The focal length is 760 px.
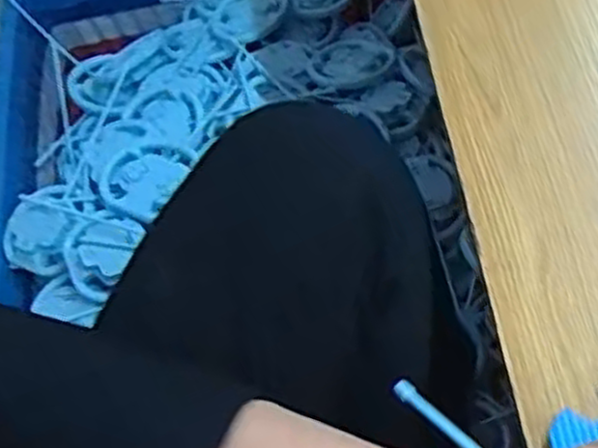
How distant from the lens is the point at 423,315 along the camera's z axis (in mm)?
428

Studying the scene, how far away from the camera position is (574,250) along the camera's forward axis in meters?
0.376

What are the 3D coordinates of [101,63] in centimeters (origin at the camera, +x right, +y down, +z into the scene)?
(-23.4, -19.9, 107.8)

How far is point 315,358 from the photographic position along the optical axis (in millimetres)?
425

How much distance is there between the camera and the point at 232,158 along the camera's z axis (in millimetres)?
450

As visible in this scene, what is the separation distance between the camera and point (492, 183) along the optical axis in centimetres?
40.9

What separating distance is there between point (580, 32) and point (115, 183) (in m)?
0.567

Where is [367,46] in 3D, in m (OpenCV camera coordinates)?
(0.094, -0.221, 0.984)

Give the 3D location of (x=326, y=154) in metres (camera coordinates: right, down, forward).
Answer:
(0.019, -0.038, 0.436)

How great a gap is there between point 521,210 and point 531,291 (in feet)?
0.161

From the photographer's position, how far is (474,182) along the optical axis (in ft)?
1.350

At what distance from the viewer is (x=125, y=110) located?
3.316 ft

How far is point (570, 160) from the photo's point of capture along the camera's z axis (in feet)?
1.356

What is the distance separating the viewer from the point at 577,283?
1.199 feet
